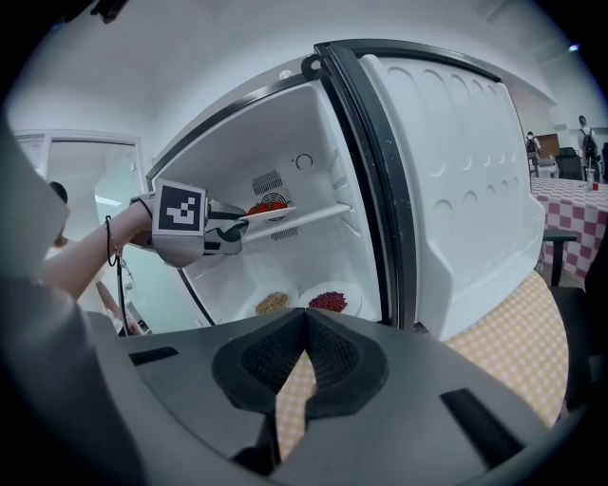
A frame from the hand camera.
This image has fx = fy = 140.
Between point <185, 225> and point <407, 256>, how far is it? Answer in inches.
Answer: 9.7in
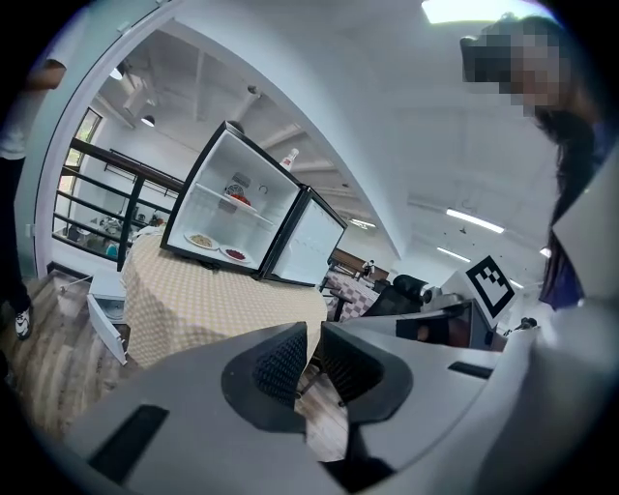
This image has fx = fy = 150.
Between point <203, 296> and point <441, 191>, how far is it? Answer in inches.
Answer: 162.6in
